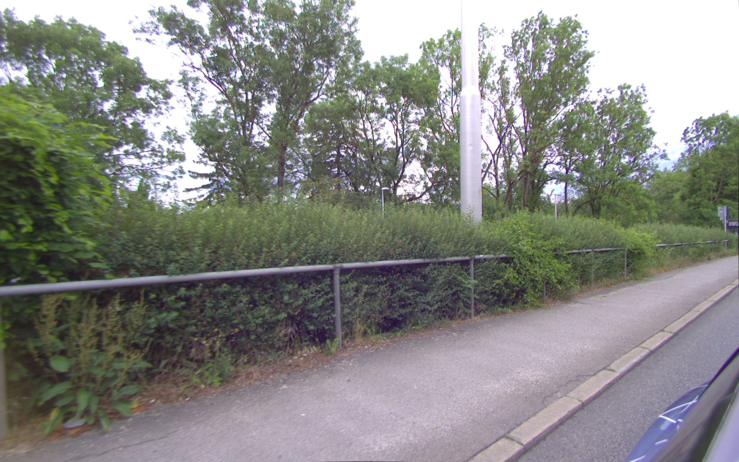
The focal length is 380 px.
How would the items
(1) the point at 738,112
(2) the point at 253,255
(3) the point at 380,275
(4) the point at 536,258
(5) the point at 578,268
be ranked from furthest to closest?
(1) the point at 738,112
(5) the point at 578,268
(4) the point at 536,258
(3) the point at 380,275
(2) the point at 253,255

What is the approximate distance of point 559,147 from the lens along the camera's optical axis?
3851 cm

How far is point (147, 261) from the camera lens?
10.2 ft

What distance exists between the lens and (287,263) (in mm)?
3902

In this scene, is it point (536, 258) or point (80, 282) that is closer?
point (80, 282)

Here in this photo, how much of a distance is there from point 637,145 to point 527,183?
11.2 m

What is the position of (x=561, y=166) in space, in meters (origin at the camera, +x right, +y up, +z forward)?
(20.13, 5.95, 39.10)

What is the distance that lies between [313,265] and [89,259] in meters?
1.90

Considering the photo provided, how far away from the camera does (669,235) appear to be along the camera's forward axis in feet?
44.9

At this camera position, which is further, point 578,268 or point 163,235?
point 578,268

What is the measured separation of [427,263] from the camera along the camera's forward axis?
523 cm

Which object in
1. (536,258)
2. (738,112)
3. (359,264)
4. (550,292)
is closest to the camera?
(359,264)

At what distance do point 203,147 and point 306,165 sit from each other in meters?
17.6

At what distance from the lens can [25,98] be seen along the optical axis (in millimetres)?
3308

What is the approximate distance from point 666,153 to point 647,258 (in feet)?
122

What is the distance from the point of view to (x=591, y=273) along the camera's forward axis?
8.85 m

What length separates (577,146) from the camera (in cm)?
4028

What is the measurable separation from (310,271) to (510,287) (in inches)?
165

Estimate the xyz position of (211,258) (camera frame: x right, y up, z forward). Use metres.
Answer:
(-1.39, -0.27, 3.47)

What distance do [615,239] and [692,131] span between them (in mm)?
46006

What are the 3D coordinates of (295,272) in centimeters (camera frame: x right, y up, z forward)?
(-71, -46, 395)

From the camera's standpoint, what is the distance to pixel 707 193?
42781mm

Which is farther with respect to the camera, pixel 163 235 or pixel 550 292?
pixel 550 292
